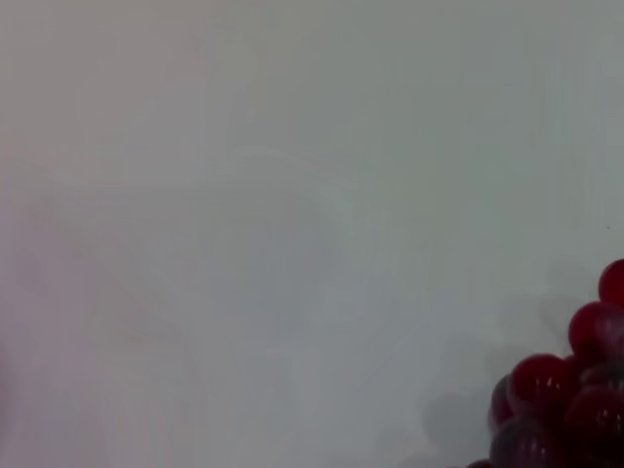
> Which of the point at column 174, row 351 and the point at column 215, row 132 is the camera farther from?
point at column 215, row 132
> I'd like the distance from the camera to the point at column 136, row 109. Measure in inches.
12.3
> What is the range offset of the point at column 441, row 242 behind the point at column 149, row 431, in inches?
2.0
> how about the point at column 294, row 447, is it farther than 4 in from the camera
True or false?
true
> Depth estimate for the point at column 608, row 129, please. Measure in inches.
12.7
> how far is the point at column 294, row 447 from the point at column 136, row 109 in real life
Measure in inches.
5.9
